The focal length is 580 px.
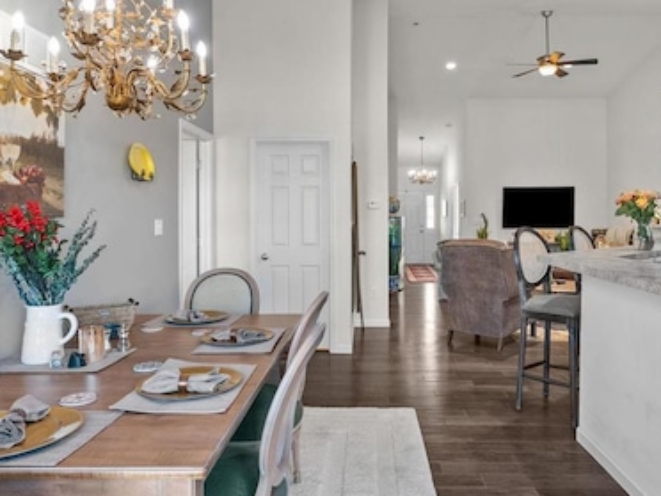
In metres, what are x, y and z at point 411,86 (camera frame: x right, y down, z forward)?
(1.42, -2.83, 9.97)

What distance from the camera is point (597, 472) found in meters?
3.00

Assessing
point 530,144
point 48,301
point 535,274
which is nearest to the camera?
point 48,301

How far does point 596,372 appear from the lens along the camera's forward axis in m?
3.19

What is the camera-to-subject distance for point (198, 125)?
5157 millimetres

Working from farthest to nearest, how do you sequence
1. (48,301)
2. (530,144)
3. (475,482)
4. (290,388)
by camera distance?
(530,144)
(475,482)
(48,301)
(290,388)

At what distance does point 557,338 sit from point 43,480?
18.7 feet

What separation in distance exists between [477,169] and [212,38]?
5.97 meters

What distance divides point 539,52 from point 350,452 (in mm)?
6946

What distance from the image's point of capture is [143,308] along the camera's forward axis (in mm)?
4267

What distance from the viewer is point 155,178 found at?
14.2 feet

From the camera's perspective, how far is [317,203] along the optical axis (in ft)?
18.4

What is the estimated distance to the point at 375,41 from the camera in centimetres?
626

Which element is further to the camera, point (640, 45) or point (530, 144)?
point (530, 144)

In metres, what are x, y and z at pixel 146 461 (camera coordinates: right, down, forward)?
(-0.42, 0.49, 1.40)

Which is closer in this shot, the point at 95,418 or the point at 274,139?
the point at 95,418

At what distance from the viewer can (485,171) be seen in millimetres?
10118

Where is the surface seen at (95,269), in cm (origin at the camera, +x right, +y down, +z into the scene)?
(-140, 12, 357)

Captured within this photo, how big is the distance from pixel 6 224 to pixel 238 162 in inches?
136

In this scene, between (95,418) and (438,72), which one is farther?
(438,72)

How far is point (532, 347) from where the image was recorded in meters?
5.73

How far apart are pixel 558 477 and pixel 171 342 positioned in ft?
6.65

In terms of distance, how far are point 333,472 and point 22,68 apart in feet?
8.09
